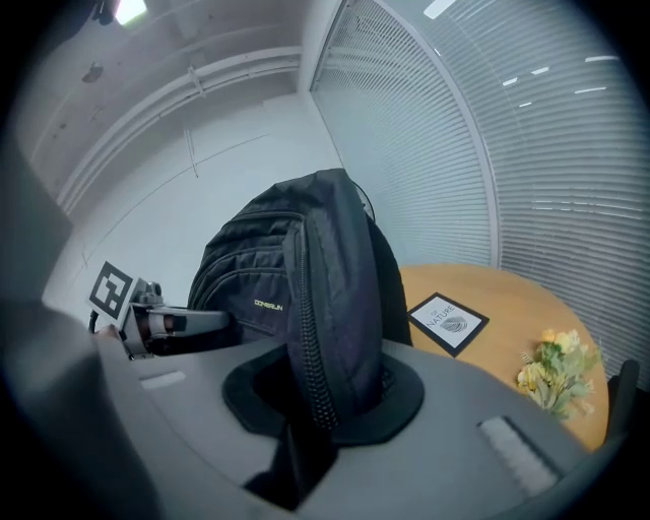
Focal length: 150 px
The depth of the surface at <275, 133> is 125.1 centimeters.
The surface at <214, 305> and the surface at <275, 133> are 172.4 centimeters apart.
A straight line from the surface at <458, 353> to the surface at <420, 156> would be 81.1 centimeters long.
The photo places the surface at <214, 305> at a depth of 17.6 centimeters.
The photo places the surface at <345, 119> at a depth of 92.4 centimeters.
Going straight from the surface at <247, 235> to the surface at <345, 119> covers 126.6 centimeters.
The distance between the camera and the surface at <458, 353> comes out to 25.0 centimeters.
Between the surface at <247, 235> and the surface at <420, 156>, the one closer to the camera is the surface at <247, 235>.
